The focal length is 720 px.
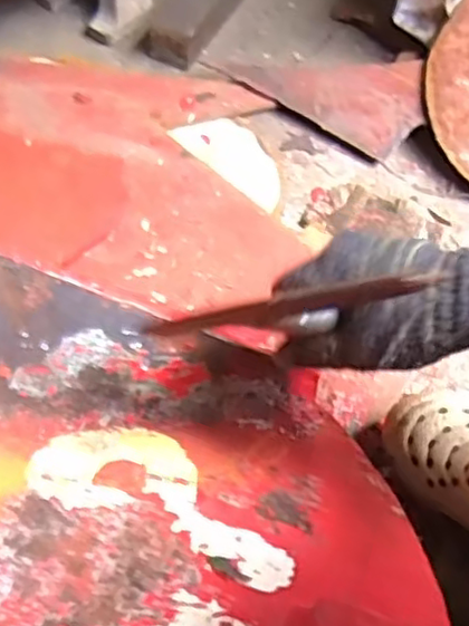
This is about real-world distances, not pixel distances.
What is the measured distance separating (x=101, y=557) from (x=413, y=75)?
0.808 meters

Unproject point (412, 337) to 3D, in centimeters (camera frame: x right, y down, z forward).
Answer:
(10.0, 1.2, 41.2)

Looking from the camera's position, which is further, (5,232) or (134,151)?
(134,151)

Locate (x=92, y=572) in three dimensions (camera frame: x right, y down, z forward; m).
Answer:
(-0.074, 0.133, 0.386)

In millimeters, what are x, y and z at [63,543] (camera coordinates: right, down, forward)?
(-93, 123, 402)

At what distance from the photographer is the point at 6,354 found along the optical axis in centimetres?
47.1

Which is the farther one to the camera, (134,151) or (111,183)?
(134,151)

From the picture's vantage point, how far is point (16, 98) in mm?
964

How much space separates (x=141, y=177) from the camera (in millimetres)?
883

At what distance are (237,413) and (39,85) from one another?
650 mm

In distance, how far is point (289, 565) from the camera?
423 millimetres

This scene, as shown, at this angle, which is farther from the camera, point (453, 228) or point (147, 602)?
point (453, 228)

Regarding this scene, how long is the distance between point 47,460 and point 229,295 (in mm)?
389

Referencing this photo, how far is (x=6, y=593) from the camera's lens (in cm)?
36.3

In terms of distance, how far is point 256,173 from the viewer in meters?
0.945

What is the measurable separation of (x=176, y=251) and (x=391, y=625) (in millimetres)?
536

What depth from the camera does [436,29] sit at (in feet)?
3.357

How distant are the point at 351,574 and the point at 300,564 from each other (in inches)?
1.10

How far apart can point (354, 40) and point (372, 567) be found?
0.881m

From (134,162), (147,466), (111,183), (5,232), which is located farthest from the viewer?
(134,162)

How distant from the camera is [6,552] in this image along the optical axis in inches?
15.21

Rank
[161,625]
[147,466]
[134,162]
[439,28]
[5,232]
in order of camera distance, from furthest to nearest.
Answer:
[439,28], [134,162], [5,232], [147,466], [161,625]

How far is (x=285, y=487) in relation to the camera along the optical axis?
48.9cm
